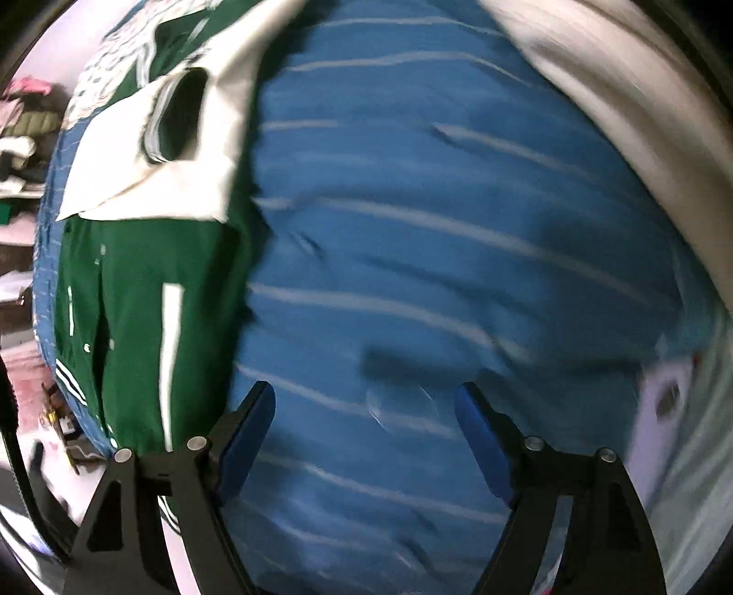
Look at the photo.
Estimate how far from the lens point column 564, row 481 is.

Point column 564, row 481 sits about 0.049 m away.

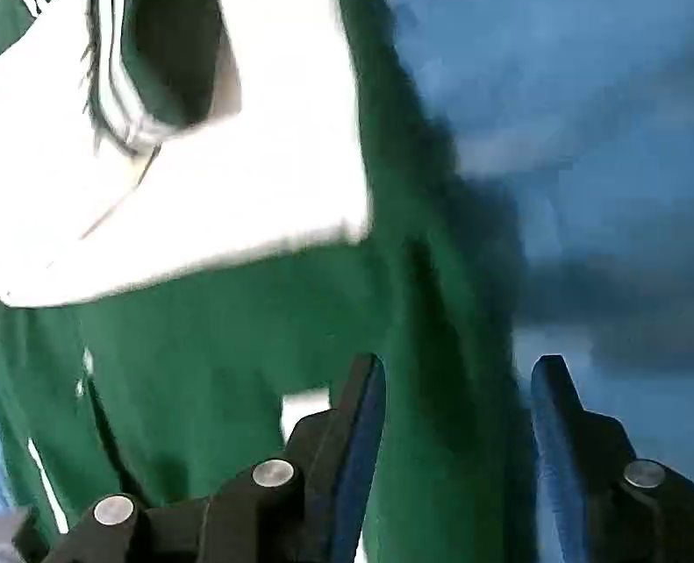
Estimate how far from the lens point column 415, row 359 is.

Point column 415, row 359 sits about 0.139 m away.

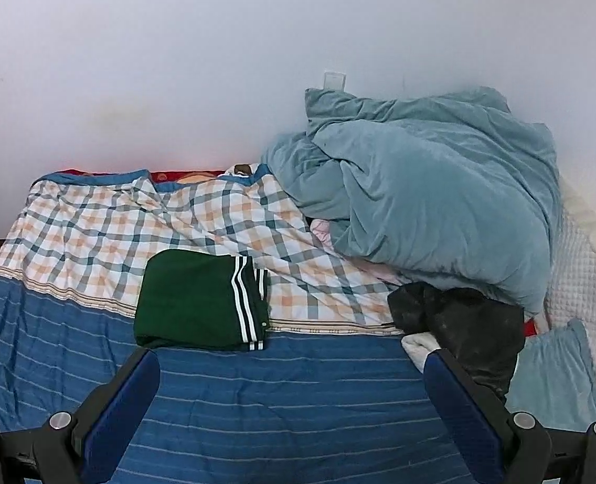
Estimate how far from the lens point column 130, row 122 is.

Point column 130, row 122 sits about 1.052 m away.

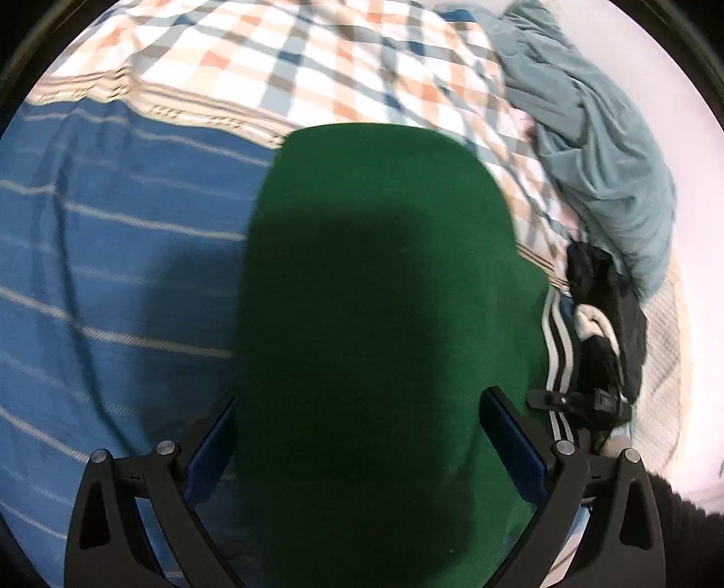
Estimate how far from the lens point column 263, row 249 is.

Point column 263, row 249 sits about 0.133 m away.

